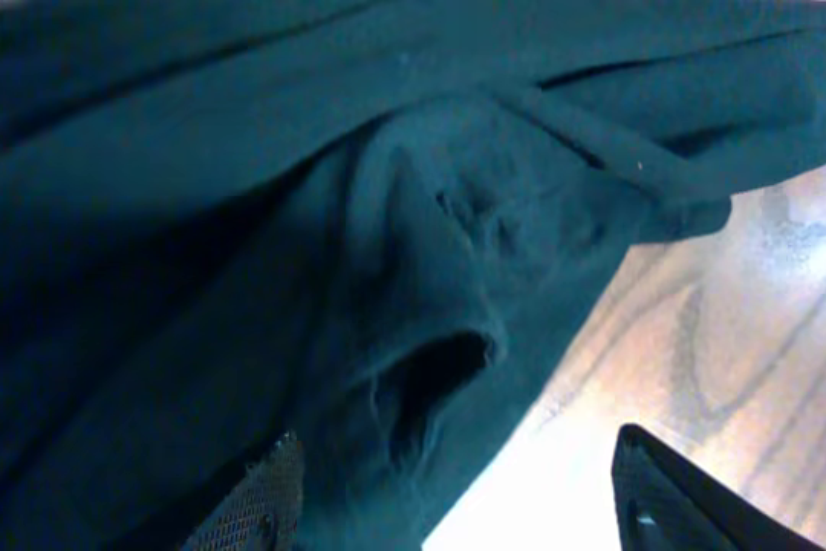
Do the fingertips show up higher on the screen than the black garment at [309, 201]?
No
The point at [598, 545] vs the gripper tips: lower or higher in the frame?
Lower
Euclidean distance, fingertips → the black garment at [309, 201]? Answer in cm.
Roughly 7.4 centimeters
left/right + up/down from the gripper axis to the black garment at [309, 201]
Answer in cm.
Left: 3.6 centimeters, up: 3.2 centimeters
